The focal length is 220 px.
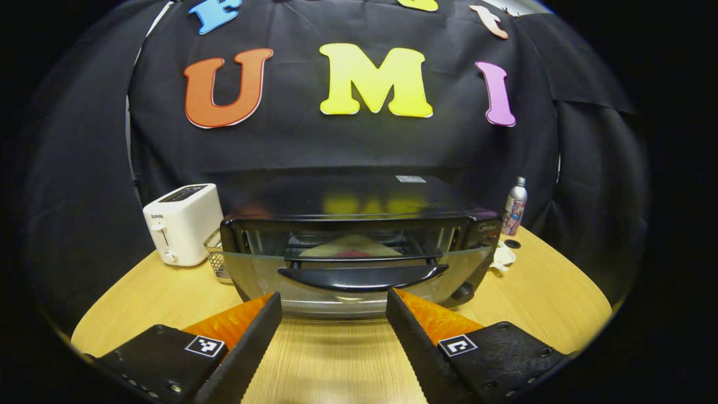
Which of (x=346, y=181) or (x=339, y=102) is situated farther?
(x=339, y=102)

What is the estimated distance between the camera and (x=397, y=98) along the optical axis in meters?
0.630

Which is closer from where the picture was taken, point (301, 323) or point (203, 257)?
point (301, 323)

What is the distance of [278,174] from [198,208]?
0.285 meters

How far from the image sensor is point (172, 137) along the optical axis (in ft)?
1.617

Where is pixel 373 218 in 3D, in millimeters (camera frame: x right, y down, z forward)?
(15, 20, 224)

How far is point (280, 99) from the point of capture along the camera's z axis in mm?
558

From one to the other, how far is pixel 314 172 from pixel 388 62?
0.499m

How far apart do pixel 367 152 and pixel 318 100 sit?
240mm

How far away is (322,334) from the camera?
10.44 inches

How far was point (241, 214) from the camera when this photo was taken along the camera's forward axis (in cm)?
22.2

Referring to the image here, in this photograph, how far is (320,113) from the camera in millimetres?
600

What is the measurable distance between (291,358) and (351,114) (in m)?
0.691

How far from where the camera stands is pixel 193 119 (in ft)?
1.637

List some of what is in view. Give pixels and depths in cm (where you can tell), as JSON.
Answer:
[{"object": "wooden table", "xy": [325, 369]}, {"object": "wire rack", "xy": [356, 254]}, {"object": "wire basket", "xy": [215, 257]}, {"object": "white toaster", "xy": [183, 223], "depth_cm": 33.4}, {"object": "plate", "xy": [502, 257], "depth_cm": 43.2}, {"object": "black electric oven", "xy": [352, 199], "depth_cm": 28.4}]

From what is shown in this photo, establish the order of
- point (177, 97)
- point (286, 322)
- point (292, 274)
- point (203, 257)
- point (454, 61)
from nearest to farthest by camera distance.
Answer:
point (292, 274) < point (286, 322) < point (203, 257) < point (177, 97) < point (454, 61)

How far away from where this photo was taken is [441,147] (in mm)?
695

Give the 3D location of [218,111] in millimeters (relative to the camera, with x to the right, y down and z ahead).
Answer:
(-430, -329, 518)
